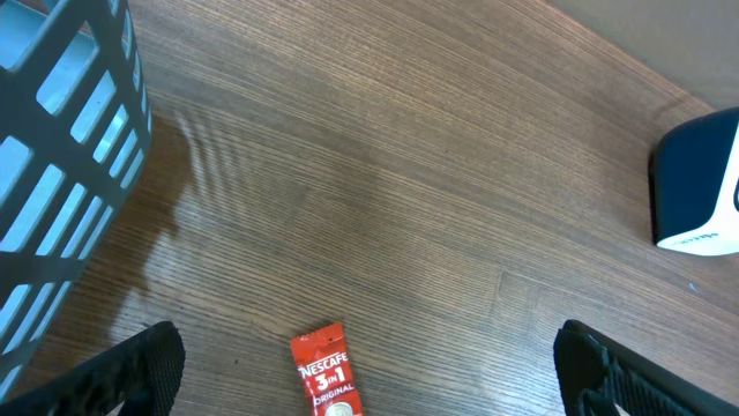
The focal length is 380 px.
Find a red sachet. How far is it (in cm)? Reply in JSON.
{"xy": [319, 347], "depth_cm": 23.4}
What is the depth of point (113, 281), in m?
0.213
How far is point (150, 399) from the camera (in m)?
0.083
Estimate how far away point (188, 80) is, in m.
0.250
